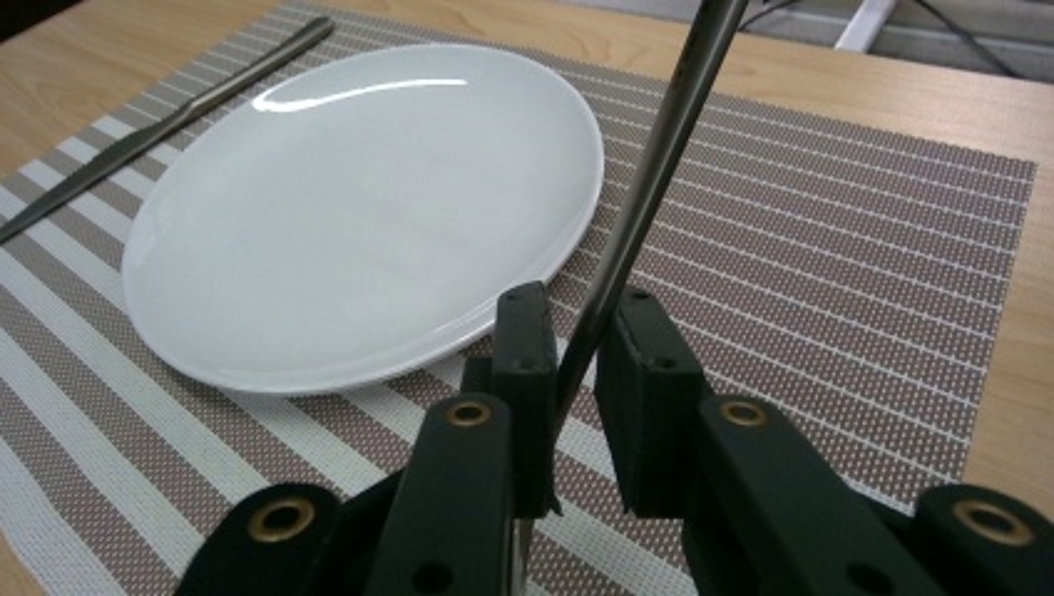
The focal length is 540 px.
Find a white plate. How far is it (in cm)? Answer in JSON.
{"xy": [386, 192], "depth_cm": 24.0}
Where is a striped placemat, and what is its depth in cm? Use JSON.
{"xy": [829, 254], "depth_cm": 18.9}
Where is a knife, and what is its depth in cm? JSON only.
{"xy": [115, 155], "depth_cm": 29.3}
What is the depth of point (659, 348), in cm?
7.9
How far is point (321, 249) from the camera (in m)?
0.23
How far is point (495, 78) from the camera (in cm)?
26.2
